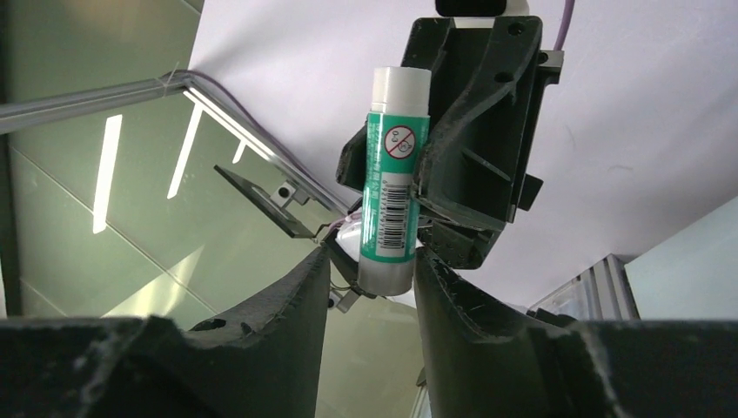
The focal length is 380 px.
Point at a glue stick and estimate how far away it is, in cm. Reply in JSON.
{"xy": [400, 91], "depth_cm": 11.0}
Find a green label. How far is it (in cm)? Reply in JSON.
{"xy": [395, 132], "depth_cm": 11.1}
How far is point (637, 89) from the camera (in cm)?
55.3
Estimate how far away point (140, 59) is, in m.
1.176
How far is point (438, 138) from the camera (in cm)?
12.1
